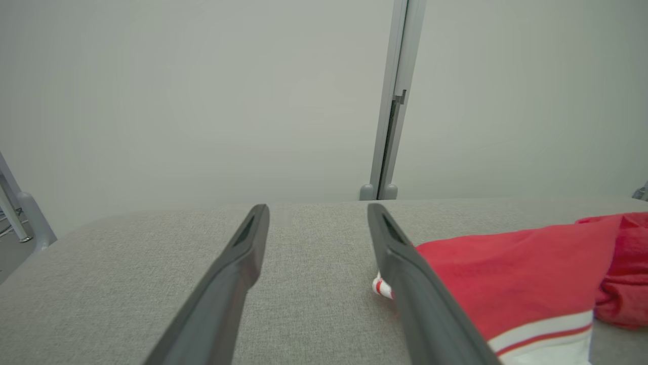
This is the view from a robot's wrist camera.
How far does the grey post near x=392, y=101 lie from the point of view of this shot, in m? Roughly 0.658 m.
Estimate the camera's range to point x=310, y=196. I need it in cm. About 75.0 cm.
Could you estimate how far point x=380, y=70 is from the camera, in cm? It's about 60.5 cm away.
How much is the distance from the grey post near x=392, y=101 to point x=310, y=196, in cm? They're about 35.3 cm apart.
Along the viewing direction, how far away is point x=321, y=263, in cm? 27.0 cm from the camera.
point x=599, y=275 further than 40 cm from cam no
